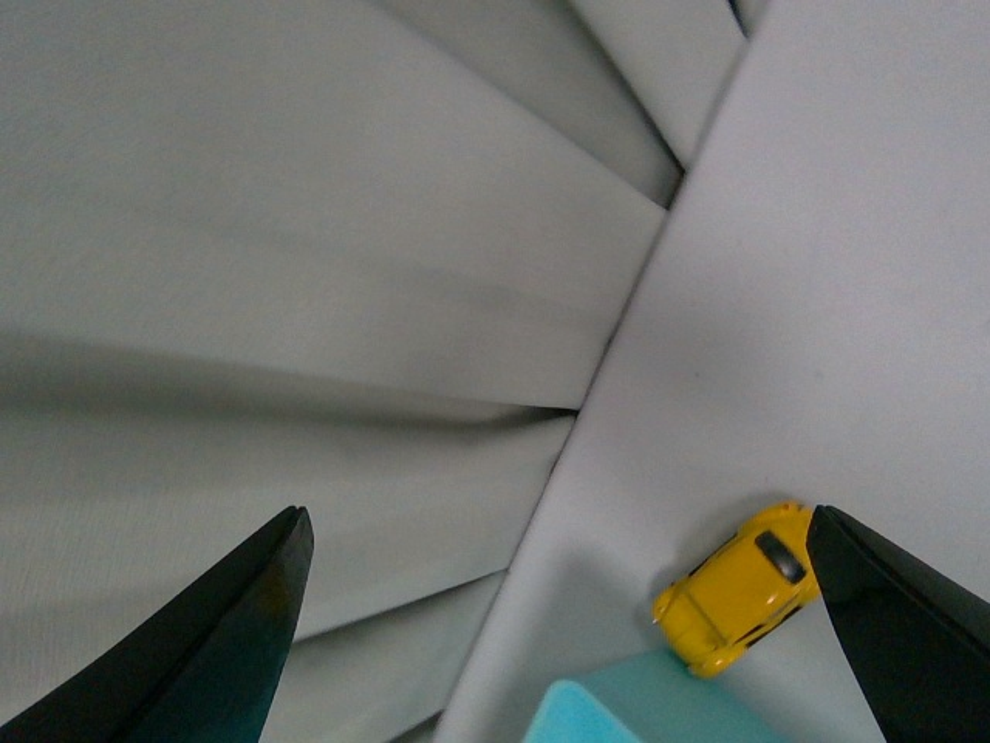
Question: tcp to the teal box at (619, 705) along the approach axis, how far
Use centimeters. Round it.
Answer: Something like 9 centimeters.

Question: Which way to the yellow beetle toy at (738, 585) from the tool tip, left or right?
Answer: Hmm, right.

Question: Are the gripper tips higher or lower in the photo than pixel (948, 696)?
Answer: The gripper tips are higher in the photo.

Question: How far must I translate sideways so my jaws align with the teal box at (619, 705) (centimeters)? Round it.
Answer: For the teal box at (619, 705): 5 centimeters to the right.

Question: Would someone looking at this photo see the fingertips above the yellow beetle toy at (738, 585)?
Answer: Yes.

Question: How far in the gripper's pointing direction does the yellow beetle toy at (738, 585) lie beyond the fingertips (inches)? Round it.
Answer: 5 inches in the pointing direction.

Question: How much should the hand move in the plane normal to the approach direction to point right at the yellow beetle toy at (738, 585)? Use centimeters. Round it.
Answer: The in-plane displacement from the gripper axis to the yellow beetle toy at (738, 585) amounts to 11 centimeters to the right and 17 centimeters down.

